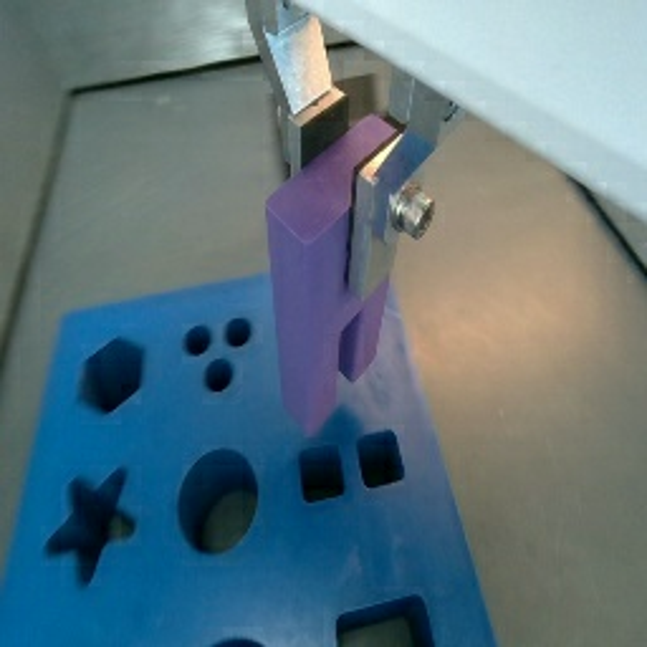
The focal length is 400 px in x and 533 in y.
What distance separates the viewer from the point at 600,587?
227 mm

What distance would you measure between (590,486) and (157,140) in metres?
0.47

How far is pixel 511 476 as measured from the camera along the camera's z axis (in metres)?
0.26

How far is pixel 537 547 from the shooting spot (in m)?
0.24

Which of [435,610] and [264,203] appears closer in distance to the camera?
[435,610]

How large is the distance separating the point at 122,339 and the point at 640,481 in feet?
1.13

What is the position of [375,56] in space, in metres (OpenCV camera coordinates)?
(0.079, -0.268, 0.521)

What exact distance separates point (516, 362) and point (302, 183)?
23.7 cm

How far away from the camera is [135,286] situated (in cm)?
34.7

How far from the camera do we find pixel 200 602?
18.5cm

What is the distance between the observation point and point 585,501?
0.820 feet

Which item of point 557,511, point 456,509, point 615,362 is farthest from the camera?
point 615,362

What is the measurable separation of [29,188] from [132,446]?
0.991ft

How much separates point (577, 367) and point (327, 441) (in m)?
0.21

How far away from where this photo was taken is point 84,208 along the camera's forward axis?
0.40m

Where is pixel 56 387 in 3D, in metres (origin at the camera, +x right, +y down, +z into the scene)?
(-0.159, 0.028, 0.241)

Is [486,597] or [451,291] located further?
[451,291]

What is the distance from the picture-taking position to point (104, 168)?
42.9 cm

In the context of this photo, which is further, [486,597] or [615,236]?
[615,236]

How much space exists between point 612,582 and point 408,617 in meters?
0.12

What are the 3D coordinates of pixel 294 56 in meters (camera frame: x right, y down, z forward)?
(-0.007, -0.062, 0.121)

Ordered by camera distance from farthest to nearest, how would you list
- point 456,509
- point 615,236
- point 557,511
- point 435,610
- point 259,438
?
point 615,236 → point 557,511 → point 259,438 → point 456,509 → point 435,610

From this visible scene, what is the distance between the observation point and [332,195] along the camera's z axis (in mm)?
128
